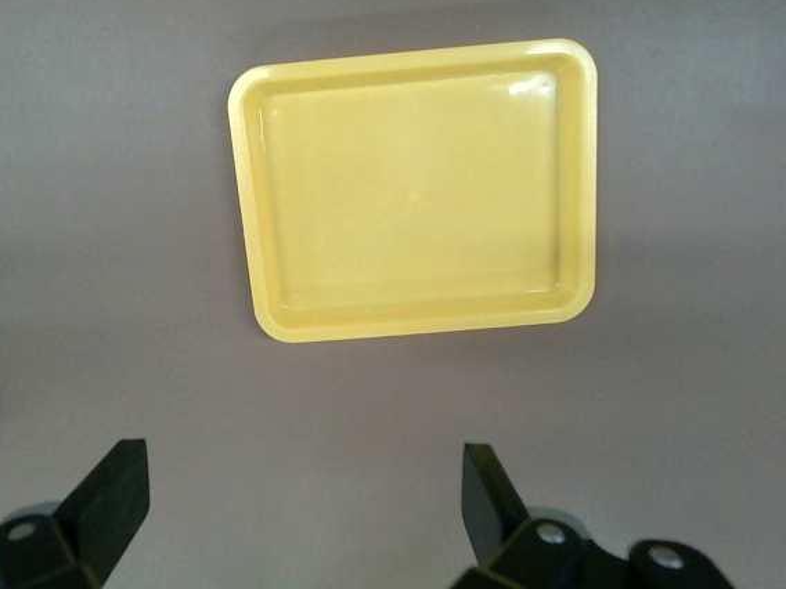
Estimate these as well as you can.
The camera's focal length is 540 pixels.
I need the width of the yellow tray. Use mm.
330 mm
For this image, determine the depth of the yellow tray. Use mm.
529 mm
